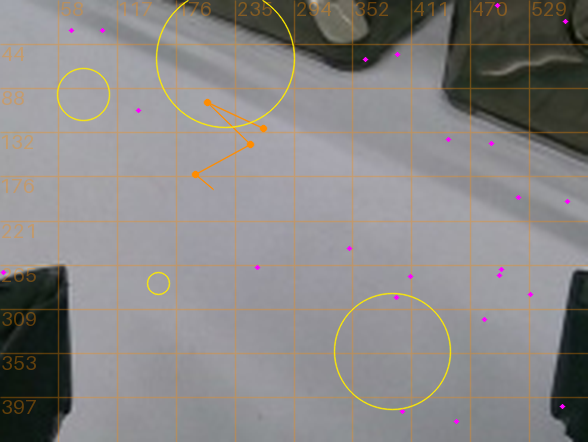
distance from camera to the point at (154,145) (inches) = 8.2
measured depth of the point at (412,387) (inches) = 5.7
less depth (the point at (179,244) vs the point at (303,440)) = point at (303,440)
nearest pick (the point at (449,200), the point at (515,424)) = point at (515,424)
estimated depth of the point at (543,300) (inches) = 6.3
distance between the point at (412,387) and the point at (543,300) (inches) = 1.5
